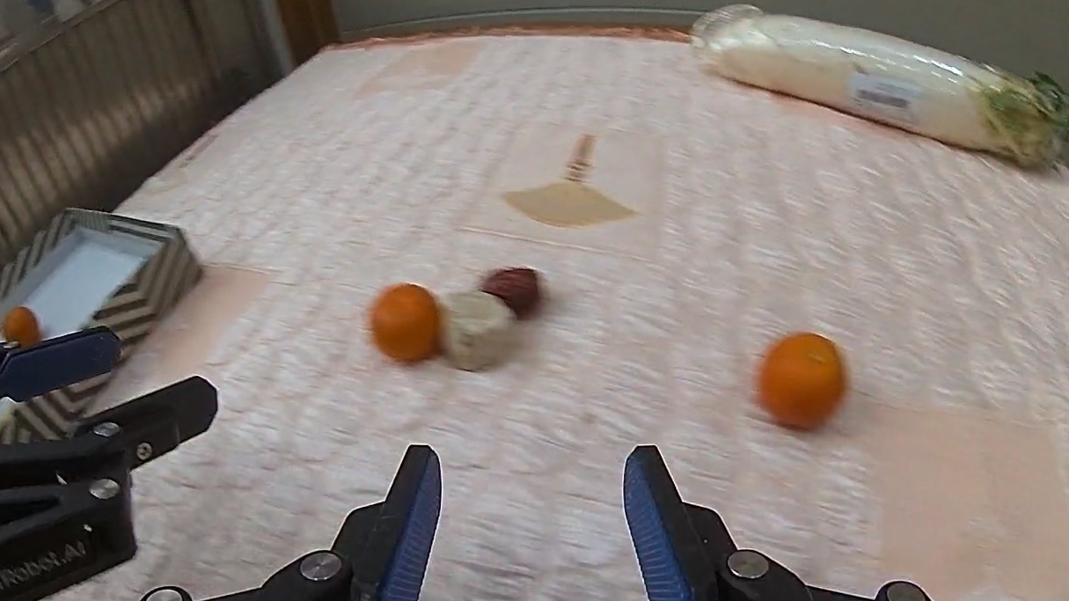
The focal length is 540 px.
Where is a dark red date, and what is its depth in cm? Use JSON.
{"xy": [513, 288], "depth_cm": 22.9}
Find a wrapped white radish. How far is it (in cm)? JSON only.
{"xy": [885, 84], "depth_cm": 30.0}
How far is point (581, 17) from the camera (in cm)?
64.8
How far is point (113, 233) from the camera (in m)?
0.325
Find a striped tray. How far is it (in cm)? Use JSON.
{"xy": [155, 282], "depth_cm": 25.9}
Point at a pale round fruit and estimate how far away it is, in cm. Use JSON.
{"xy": [478, 330], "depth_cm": 20.9}
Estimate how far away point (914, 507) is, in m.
0.146
